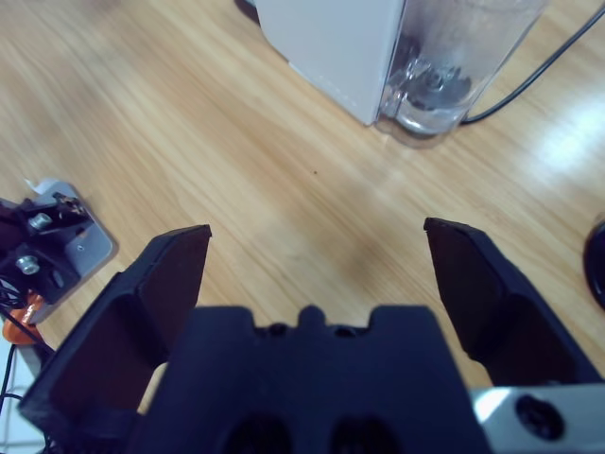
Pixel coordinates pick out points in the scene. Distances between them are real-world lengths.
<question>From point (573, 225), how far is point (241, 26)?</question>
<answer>42 cm.</answer>
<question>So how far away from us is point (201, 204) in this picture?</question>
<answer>29 cm.</answer>
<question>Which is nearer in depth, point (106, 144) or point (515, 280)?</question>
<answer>Point (515, 280).</answer>
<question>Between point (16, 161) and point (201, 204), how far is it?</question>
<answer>24 cm.</answer>
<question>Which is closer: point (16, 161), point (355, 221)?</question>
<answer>Point (355, 221).</answer>
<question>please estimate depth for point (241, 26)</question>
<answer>34 cm.</answer>
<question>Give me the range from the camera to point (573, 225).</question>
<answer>26 cm.</answer>
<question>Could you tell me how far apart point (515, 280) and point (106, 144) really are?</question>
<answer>39 cm.</answer>
